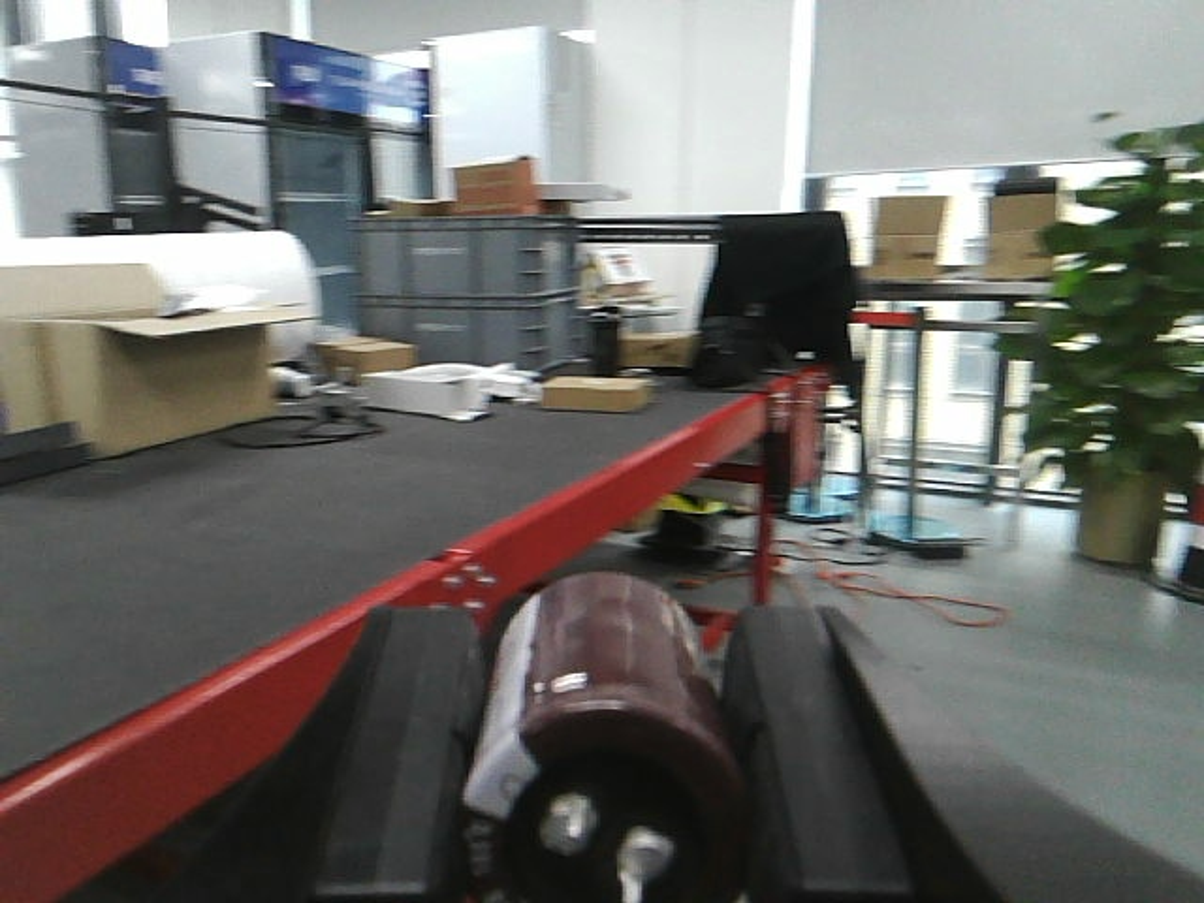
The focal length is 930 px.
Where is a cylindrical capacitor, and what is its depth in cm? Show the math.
Position in the image: (604, 791)
Opposite edges: (482, 737), (725, 737)
Apparent span = 725 - 482 = 243 px
Actual span ≈ 2.4 cm
Depth = focal length * actual span / apparent span = 930 * 2.4 / 243 = 9.2 cm
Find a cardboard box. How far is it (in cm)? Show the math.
Position in the image: (567, 394)
Opposite edges: (544, 394), (649, 394)
Apparent span = 649 - 544 = 105 px
Actual span ≈ 21.8 cm
Depth = focal length * actual span / apparent span = 930 * 21.8 / 105 = 193.1 cm
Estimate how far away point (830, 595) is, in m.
2.63
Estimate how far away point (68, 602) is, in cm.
101.9
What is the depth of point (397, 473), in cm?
148.5
